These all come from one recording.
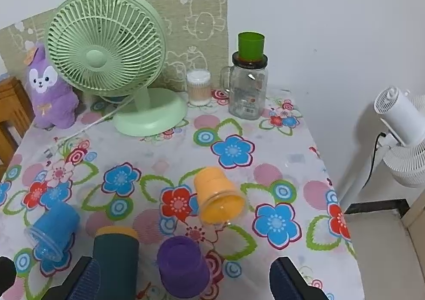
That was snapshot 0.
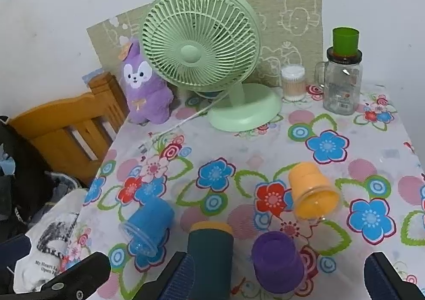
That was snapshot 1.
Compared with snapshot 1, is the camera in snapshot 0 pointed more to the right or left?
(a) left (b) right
b
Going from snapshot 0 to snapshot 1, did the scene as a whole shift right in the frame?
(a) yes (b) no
a
